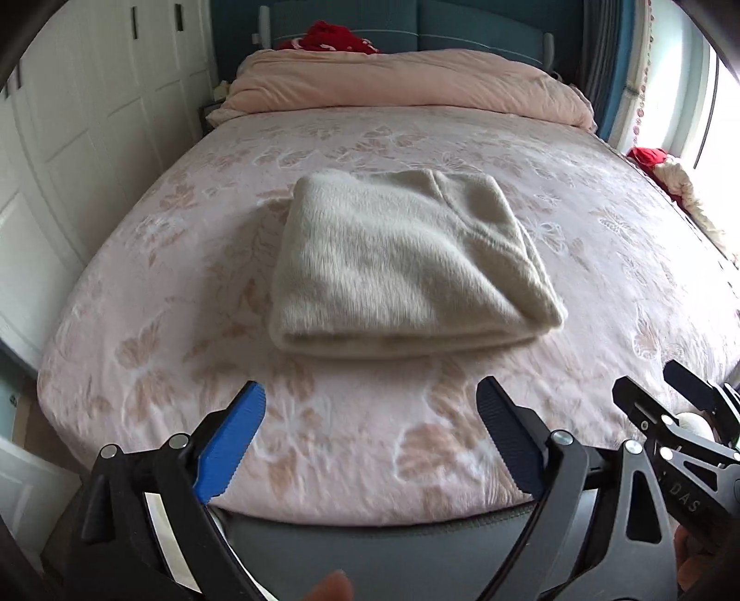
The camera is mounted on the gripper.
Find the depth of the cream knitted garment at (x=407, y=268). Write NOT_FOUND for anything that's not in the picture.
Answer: 21.3 cm.
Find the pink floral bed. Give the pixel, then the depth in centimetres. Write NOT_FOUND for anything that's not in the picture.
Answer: (x=323, y=444), 19.8 cm
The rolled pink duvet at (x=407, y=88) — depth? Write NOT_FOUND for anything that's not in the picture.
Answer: 78.6 cm.
